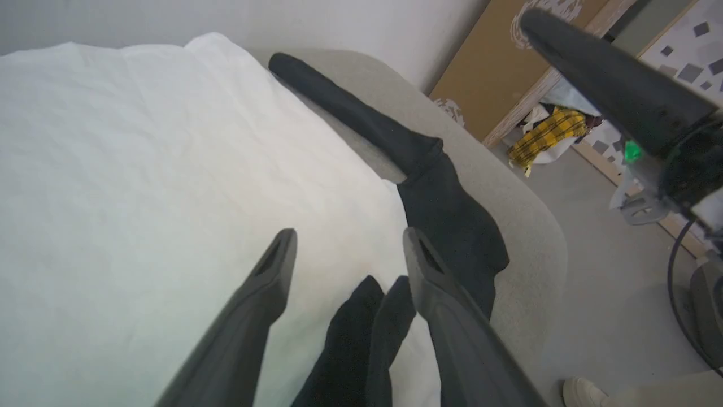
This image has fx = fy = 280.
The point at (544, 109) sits 113.3 centimeters from the camera.
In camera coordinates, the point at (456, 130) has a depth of 45.1 centimeters.
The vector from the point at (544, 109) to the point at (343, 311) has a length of 131.4 centimeters.
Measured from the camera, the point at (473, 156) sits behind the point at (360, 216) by 18.2 centimeters.
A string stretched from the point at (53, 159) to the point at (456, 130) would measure 45.9 centimeters.
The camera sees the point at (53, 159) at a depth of 16.2 centimeters.
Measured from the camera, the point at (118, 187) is 16.6 centimeters away.
